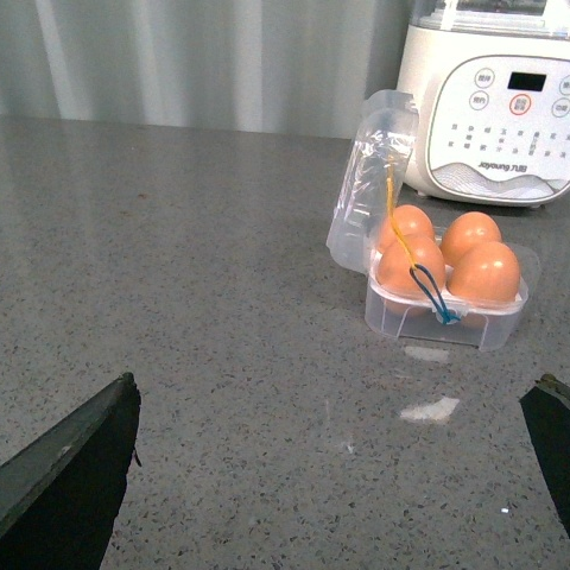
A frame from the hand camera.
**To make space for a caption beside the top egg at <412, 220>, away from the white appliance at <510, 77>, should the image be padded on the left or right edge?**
Left

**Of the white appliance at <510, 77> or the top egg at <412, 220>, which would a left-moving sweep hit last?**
The top egg

